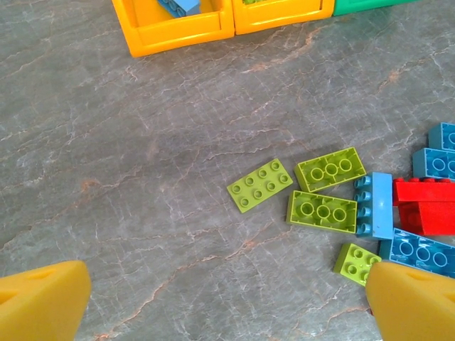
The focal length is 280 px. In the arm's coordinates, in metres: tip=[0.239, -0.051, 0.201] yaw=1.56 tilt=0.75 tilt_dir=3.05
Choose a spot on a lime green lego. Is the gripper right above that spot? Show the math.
Lime green lego: pixel (269, 179)
Where the gripper would land: (217, 262)
Error right in the picture ≈ 0.054 m
Error up in the picture ≈ 0.083 m
Picture right, in the arm's axes = (cos(yaw), sin(yaw)) = (cos(1.56), sin(1.56)) = (0.011, 1.000)
Picture up, in the arm's axes = (-sin(yaw), cos(yaw)) = (-1.000, 0.011)
Move = error right × picture right + error up × picture up = 0.054 × (0.011, 1.000) + 0.083 × (-1.000, 0.011) = (-0.082, 0.055) m
New position = tip + move = (0.239, -0.051) + (-0.082, 0.055) = (0.157, 0.004) m
Distance to move = √((-0.082)² + 0.055²) = 0.099 m
Lined up (within 0.02 m)? 0.099 ≥ 0.02, so no
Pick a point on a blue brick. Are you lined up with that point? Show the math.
Blue brick: pixel (430, 163)
Where the gripper would land: (217, 262)
Error right in the picture ≈ 0.223 m
Error up in the picture ≈ 0.095 m
Picture right, in the arm's axes = (cos(yaw), sin(yaw)) = (cos(1.56), sin(1.56)) = (0.011, 1.000)
Picture up, in the arm's axes = (-sin(yaw), cos(yaw)) = (-1.000, 0.011)
Move = error right × picture right + error up × picture up = 0.223 × (0.011, 1.000) + 0.095 × (-1.000, 0.011) = (-0.093, 0.224) m
New position = tip + move = (0.239, -0.051) + (-0.093, 0.224) = (0.146, 0.173) m
Distance to move = √((-0.093)² + 0.224²) = 0.243 m
Lined up (within 0.02 m)? 0.243 ≥ 0.02, so no
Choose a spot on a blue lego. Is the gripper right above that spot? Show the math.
Blue lego: pixel (373, 187)
Where the gripper would land: (217, 262)
Error right in the picture ≈ 0.151 m
Error up in the picture ≈ 0.067 m
Picture right, in the arm's axes = (cos(yaw), sin(yaw)) = (cos(1.56), sin(1.56)) = (0.011, 1.000)
Picture up, in the arm's axes = (-sin(yaw), cos(yaw)) = (-1.000, 0.011)
Move = error right × picture right + error up × picture up = 0.151 × (0.011, 1.000) + 0.067 × (-1.000, 0.011) = (-0.065, 0.152) m
New position = tip + move = (0.239, -0.051) + (-0.065, 0.152) = (0.174, 0.101) m
Distance to move = √((-0.065)² + 0.152²) = 0.165 m
Lined up (within 0.02 m)? 0.165 ≥ 0.02, so no
